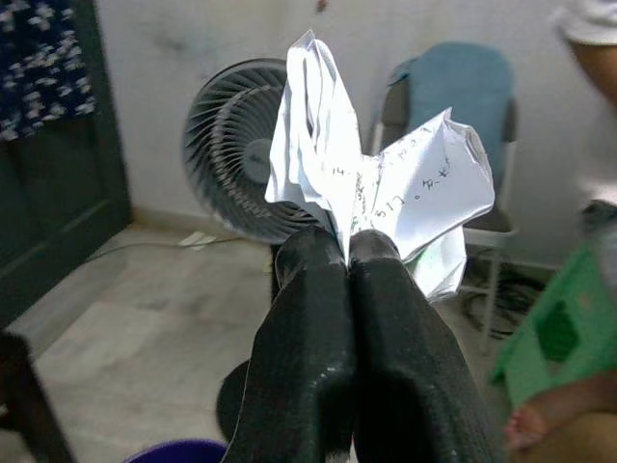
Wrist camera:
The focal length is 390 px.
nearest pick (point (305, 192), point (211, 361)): Point (305, 192)
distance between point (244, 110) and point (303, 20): 75.9 centimetres
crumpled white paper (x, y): (370, 178)
